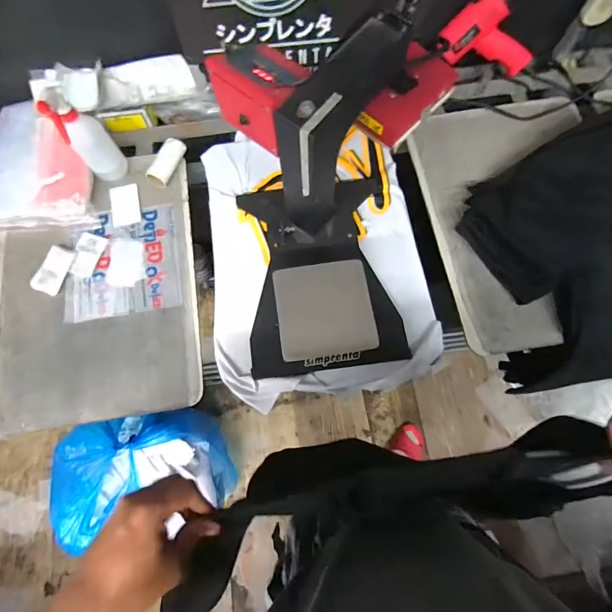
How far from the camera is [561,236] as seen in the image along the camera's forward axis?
2.169 ft

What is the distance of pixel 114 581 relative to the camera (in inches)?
10.85

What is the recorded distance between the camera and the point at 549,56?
2.702 ft

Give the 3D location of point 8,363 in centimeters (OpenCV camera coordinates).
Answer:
(-56.8, 11.1, 66.7)

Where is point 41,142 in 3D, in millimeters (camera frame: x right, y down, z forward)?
(-567, -351, 748)

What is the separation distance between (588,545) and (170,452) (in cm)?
146.7

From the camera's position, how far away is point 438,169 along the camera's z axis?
0.745 meters

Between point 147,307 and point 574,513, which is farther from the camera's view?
point 574,513

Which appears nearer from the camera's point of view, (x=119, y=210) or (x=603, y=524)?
(x=119, y=210)

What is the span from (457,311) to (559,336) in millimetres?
188

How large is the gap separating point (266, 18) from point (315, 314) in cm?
60.2

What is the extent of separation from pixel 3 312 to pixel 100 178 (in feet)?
1.093

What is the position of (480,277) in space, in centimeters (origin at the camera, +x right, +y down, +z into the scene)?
(34.7, -5.7, 69.7)

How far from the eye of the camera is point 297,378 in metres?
0.644

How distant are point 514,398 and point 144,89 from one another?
1574 mm

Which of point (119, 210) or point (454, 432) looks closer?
point (119, 210)

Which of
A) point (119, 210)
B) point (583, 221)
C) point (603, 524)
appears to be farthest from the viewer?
point (603, 524)

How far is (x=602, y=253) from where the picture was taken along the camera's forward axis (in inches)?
26.10

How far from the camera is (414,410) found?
140.5cm

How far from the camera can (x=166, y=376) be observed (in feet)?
2.149

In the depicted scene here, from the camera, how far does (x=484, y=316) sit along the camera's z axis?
2.213ft

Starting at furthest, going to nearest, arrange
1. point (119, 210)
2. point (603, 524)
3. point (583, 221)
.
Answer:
point (603, 524), point (119, 210), point (583, 221)

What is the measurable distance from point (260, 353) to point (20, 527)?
1.378 m
